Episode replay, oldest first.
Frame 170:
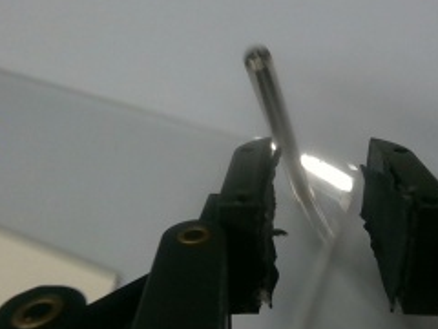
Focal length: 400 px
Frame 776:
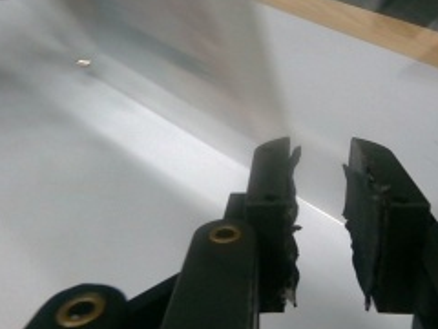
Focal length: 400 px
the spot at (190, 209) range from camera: 25.2 cm
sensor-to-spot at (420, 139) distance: 25.3 cm
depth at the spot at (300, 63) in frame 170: 16.9 cm
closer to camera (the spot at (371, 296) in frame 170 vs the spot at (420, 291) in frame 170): The spot at (420, 291) in frame 170
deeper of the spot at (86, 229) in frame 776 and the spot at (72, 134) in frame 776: The spot at (72, 134) in frame 776
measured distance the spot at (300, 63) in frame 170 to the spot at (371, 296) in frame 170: 10.1 cm
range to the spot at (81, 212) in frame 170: 17.0 cm
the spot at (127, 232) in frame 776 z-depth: 24.8 cm
